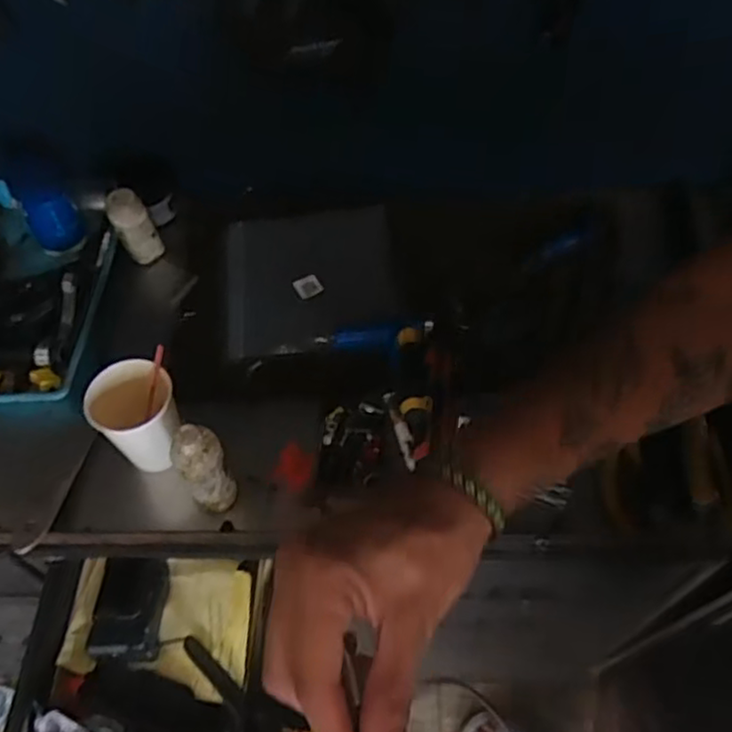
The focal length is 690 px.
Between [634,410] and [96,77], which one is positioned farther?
[96,77]

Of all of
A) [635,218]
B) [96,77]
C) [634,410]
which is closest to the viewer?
[634,410]

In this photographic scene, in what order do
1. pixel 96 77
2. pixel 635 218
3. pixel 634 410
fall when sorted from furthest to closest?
1. pixel 635 218
2. pixel 96 77
3. pixel 634 410

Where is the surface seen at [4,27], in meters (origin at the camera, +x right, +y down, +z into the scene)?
(-0.333, -0.312, 0.640)

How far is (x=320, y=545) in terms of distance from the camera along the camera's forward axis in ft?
0.967

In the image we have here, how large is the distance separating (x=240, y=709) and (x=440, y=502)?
0.495 meters

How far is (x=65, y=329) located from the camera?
708 millimetres

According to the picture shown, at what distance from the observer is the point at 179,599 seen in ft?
2.598

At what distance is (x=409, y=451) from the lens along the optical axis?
0.629 metres

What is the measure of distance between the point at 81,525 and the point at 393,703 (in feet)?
1.355

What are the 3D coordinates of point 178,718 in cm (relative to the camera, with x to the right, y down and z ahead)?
(-19.1, 35.8, 70.5)

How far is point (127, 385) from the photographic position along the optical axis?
59.7 cm

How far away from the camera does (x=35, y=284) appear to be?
29.61 inches

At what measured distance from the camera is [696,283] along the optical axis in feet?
1.223

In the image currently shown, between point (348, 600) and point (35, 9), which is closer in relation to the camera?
point (348, 600)

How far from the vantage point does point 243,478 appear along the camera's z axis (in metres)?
0.632

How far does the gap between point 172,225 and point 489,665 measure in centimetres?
102.2

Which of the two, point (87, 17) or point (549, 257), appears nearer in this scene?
point (87, 17)

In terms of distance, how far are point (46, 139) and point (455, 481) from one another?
24.91 inches

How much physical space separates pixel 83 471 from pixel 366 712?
0.420 m

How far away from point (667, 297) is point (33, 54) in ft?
2.030

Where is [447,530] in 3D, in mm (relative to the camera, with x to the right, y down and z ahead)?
(37, 75, 316)

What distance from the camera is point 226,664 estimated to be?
722 millimetres
